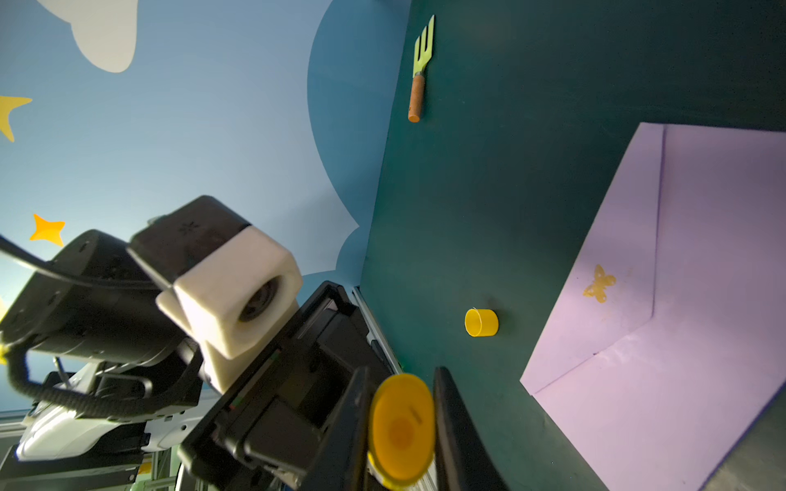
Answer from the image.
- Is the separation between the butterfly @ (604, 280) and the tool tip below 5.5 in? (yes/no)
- no
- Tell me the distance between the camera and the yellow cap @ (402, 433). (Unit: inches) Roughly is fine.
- It's roughly 3 in from the lens.
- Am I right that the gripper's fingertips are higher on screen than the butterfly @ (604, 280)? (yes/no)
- No.
